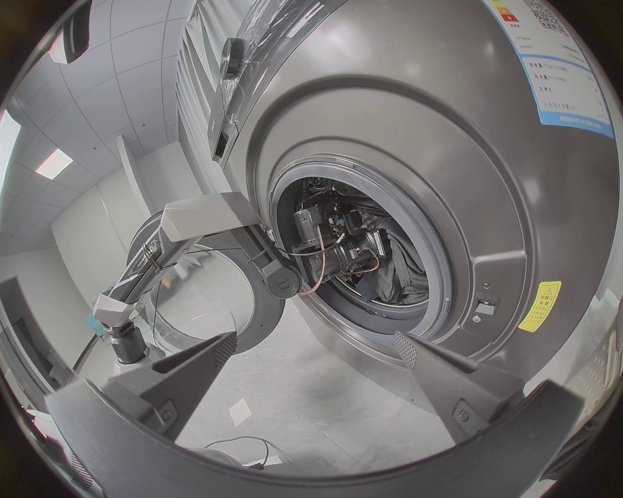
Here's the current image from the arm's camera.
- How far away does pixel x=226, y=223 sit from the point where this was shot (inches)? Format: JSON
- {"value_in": 8.9}
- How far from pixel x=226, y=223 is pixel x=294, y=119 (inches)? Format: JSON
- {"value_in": 6.4}
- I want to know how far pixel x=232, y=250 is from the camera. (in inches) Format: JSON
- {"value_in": 14.4}
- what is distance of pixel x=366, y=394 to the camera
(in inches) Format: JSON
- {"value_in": 16.4}
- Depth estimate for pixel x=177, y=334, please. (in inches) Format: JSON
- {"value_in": 15.1}
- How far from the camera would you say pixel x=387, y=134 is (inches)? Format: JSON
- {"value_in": 4.0}
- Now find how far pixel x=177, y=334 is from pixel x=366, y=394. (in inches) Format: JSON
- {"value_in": 24.0}
